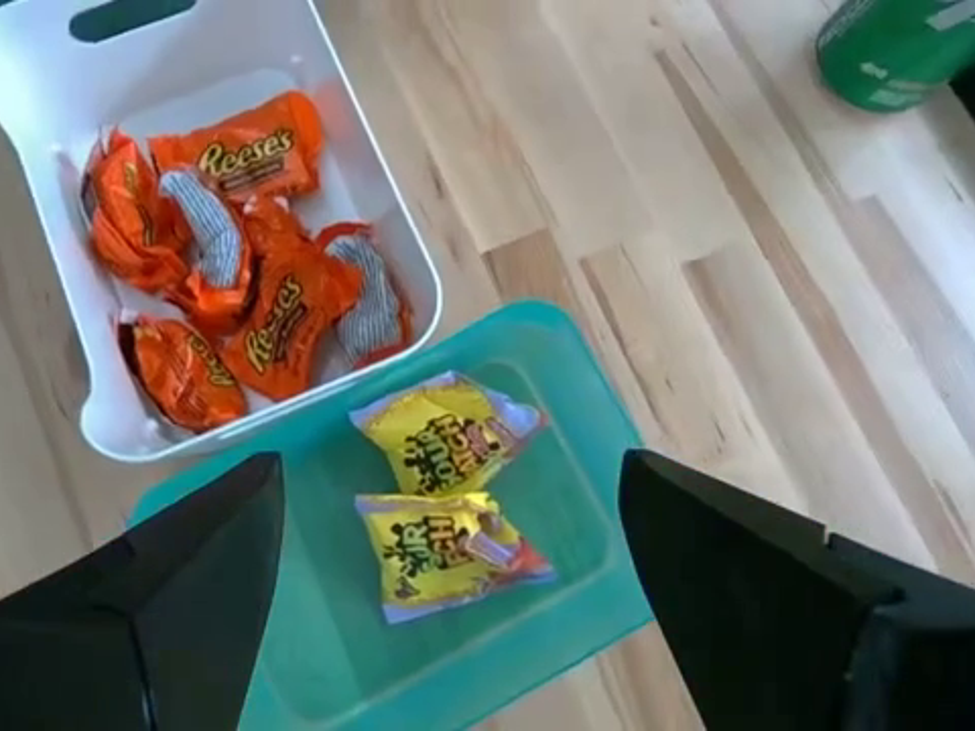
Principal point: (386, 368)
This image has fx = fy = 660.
If the camera's axes are x right, y down, z forward, what are the coordinates of the yellow candy packet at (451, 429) relative to the camera, in inches?
(0.9, 1.0, 10.8)

